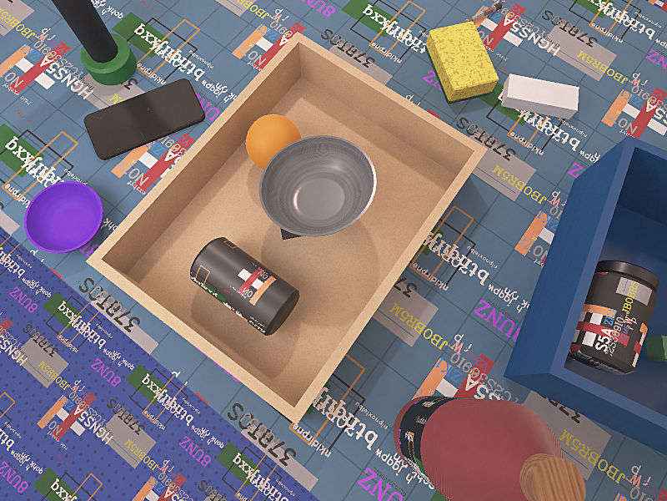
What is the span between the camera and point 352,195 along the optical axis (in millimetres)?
570

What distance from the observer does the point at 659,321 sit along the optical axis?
23.44 inches

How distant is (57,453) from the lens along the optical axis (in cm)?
115.2

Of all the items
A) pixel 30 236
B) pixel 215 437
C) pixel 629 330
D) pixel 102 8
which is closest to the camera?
pixel 629 330

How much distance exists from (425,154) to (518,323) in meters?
0.261

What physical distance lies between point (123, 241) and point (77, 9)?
0.291m

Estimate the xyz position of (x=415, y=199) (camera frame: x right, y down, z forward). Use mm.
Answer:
(114, -71, 635)

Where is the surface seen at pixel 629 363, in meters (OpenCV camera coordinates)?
(0.301, 0.115, 0.468)

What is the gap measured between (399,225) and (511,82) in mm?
276

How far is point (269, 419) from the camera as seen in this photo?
0.550 meters

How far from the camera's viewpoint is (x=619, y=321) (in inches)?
18.64

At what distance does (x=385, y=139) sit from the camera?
661mm

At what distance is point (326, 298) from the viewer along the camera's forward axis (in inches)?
23.30

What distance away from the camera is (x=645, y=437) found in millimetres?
515

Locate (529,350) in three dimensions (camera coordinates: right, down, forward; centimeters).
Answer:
(22.6, 11.5, 53.2)

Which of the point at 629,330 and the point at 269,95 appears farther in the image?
the point at 269,95

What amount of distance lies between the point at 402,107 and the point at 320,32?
22.2 centimetres

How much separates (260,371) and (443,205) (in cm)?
30.0

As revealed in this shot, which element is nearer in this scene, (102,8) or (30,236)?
(30,236)

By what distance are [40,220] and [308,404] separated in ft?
1.398

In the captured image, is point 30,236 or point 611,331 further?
point 30,236

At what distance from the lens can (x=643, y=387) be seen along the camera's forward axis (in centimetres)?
57.1

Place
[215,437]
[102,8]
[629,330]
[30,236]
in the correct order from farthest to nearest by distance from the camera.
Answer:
[215,437] > [102,8] > [30,236] > [629,330]
